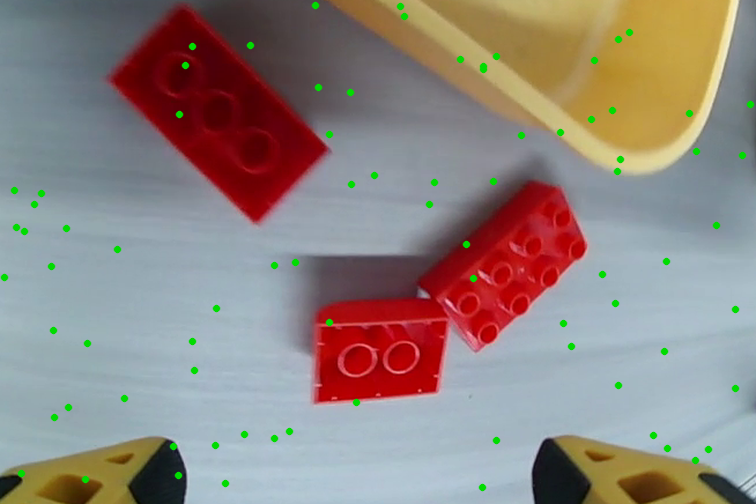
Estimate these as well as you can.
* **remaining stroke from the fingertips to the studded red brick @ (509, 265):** 8.6 centimeters
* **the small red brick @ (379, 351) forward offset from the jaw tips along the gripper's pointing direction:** 6.9 centimeters
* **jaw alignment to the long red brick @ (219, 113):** left by 3.8 centimeters, up by 5.5 centimeters
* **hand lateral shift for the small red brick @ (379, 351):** right by 1.0 centimeters
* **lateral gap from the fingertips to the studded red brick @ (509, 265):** right by 5.7 centimeters
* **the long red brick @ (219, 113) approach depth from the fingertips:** 7.8 centimeters
